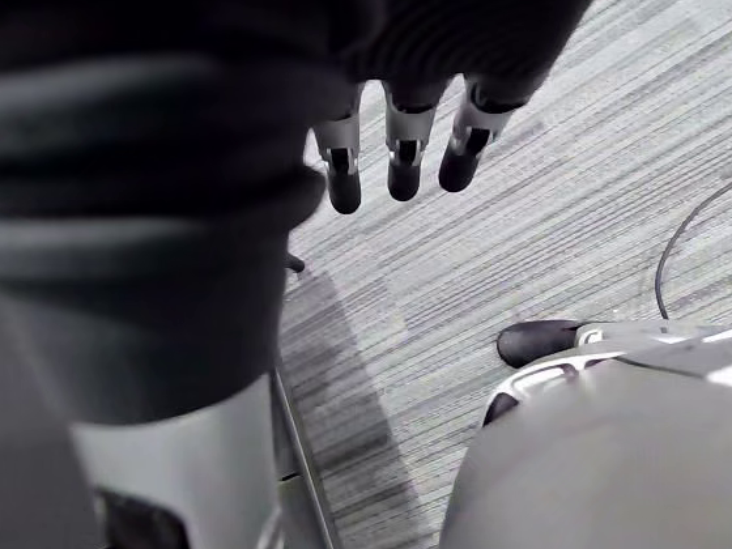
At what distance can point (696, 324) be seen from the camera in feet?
1.73

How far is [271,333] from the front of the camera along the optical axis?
6.7 cm

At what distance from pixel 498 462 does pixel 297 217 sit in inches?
4.54

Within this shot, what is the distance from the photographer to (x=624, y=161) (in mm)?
603

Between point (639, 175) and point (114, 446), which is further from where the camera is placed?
point (639, 175)

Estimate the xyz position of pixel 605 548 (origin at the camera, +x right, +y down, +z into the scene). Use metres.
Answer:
(0.050, 0.057, 0.084)

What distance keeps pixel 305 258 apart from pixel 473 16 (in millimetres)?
768

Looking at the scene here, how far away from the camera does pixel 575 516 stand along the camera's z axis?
0.10 meters

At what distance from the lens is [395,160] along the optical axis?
0.502ft

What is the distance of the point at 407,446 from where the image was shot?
2.128 feet

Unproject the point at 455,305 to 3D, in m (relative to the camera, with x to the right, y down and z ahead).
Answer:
(0.148, 0.050, 0.663)

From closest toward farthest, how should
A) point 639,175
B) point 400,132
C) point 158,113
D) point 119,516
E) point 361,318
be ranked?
point 158,113 → point 119,516 → point 400,132 → point 639,175 → point 361,318

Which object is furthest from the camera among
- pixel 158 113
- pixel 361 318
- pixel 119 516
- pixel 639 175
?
pixel 361 318

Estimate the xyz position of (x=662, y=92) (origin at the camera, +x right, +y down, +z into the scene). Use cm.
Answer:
(44.0, -27.2, 60.2)

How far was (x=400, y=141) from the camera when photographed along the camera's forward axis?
13.7 centimetres

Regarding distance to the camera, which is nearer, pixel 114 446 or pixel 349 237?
pixel 114 446

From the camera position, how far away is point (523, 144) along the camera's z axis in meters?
0.67

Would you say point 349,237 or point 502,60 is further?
point 349,237

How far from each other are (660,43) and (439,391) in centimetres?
63.7

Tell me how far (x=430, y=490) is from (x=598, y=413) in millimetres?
562

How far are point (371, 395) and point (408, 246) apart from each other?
0.27 m

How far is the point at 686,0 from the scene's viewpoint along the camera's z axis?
2.017ft

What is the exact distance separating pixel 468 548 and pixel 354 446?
2.053ft
